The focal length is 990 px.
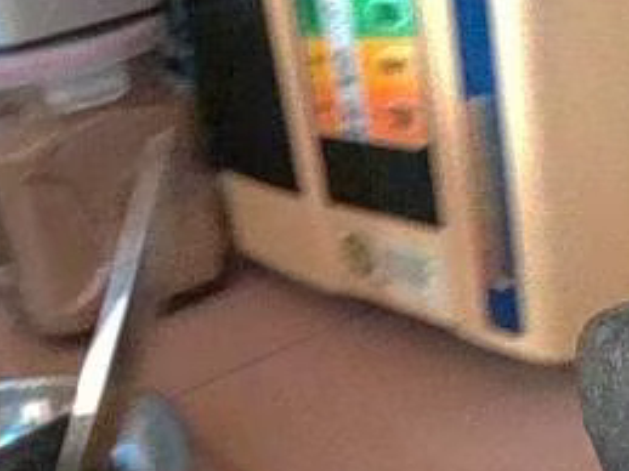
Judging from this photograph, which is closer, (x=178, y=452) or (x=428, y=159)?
(x=178, y=452)

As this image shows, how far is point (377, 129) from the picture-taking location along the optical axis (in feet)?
1.247

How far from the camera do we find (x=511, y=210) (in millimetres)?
343

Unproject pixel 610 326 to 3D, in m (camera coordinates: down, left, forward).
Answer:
(0.009, -0.029, 0.097)

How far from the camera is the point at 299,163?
16.96 inches

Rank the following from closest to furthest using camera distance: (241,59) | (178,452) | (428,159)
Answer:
(178,452) < (428,159) < (241,59)

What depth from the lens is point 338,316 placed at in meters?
0.468

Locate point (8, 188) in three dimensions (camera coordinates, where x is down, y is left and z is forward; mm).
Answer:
(-23, 148, 452)

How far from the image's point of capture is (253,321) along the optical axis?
0.481 metres

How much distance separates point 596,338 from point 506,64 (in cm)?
23.5

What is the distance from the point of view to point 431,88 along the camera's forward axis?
351mm

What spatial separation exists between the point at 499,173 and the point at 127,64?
205 millimetres

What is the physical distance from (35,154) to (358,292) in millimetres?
165

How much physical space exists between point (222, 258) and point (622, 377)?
0.425 metres

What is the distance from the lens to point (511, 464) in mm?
342

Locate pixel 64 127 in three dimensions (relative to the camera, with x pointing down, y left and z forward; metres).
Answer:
(-0.051, 0.119, 0.450)

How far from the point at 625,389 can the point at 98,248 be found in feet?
1.320

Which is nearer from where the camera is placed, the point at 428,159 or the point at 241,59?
the point at 428,159

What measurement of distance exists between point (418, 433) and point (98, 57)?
0.758 ft

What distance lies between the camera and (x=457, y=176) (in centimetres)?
35.5

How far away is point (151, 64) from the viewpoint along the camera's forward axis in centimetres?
47.7

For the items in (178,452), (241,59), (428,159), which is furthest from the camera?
(241,59)

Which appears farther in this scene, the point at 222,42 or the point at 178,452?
the point at 222,42
